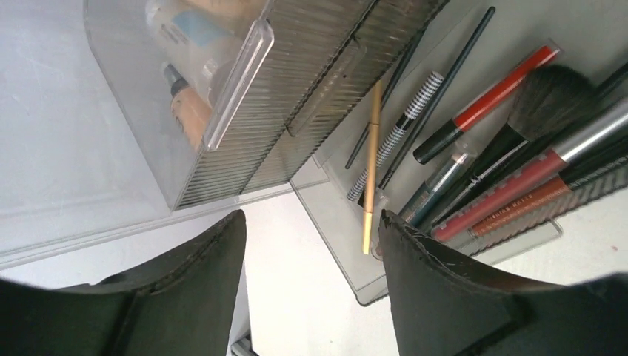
<question>Which direction, left or right, in the camera's frame, would you tell someone to slide the striped tube at pixel x=403, y=126 so it sits level with the gripper side to side?
A) right
B) left</question>
<answer>B) left</answer>
<question>If the big brush at pixel x=551, y=100 is struck on the side facing away from the thin gold pencil at pixel x=372, y=164, which way does it get knocked from the camera's view, right or left?
A) left
B) right</question>
<answer>A) left</answer>
<question>If the thin gold pencil at pixel x=372, y=164 and the big brush at pixel x=551, y=100 traded places, would the big brush at pixel x=551, y=100 then be on the right or left of the thin gold pencil at pixel x=372, y=164 in the photo?
A) left
B) right</question>
<answer>A) left</answer>
<question>Would the big brush at pixel x=551, y=100 need a longer hook than the thin gold pencil at pixel x=372, y=164 to pull it in to the camera?
A) no
B) yes</question>
<answer>A) no</answer>
<question>If objects in the photo were listed from top to bottom, which of the thin gold pencil at pixel x=372, y=164 or the red lip tube at pixel x=495, y=95 would come later?
A) the red lip tube
B) the thin gold pencil</question>
<answer>B) the thin gold pencil</answer>
